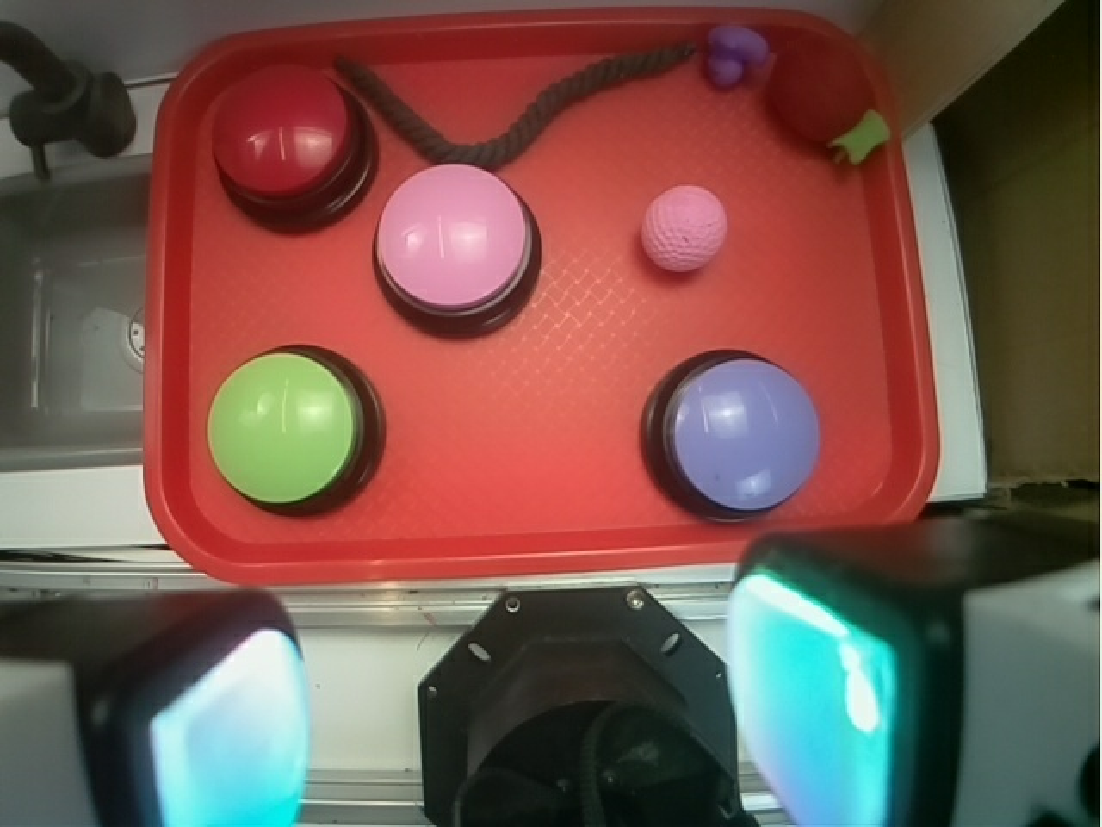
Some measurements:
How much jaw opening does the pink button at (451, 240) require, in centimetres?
8.0
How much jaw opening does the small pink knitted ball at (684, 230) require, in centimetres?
4.5
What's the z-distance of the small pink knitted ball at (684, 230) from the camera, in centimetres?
29.8
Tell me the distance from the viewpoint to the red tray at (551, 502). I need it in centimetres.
31.0
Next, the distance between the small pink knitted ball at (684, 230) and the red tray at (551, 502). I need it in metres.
0.161
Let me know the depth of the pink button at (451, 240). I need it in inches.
11.2
